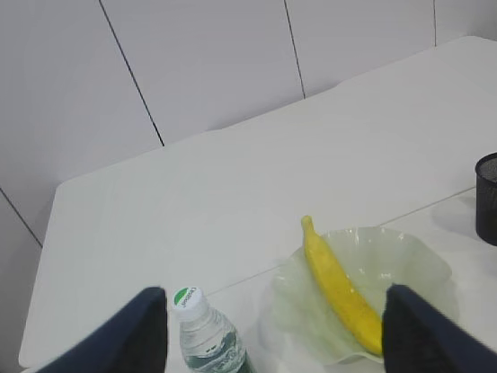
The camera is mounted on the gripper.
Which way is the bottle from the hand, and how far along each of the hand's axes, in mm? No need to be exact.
left by 52, down by 219, forward by 242
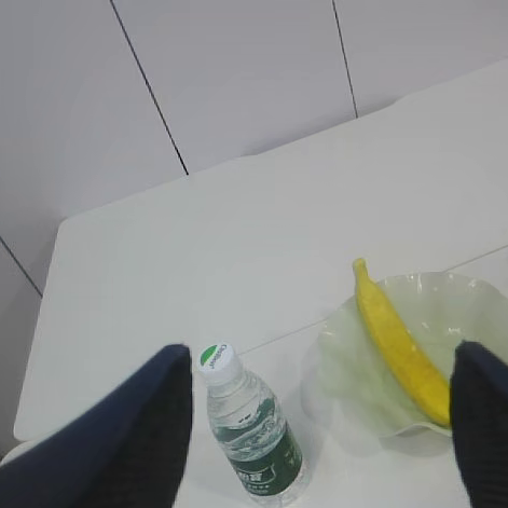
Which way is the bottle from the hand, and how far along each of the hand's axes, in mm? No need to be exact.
left by 50, down by 224, forward by 242
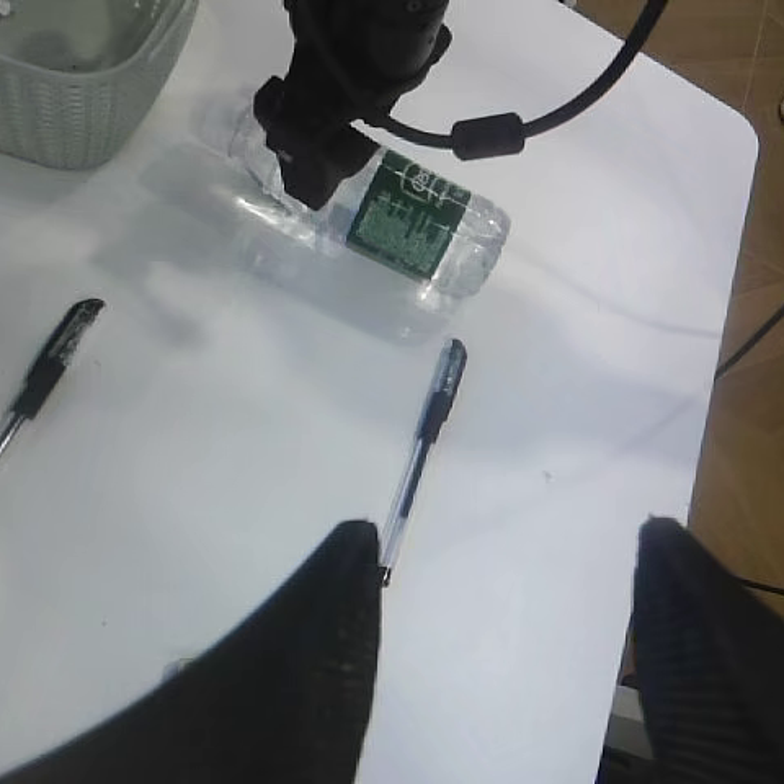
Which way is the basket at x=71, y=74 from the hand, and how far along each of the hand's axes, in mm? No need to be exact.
left by 189, up by 64, forward by 274
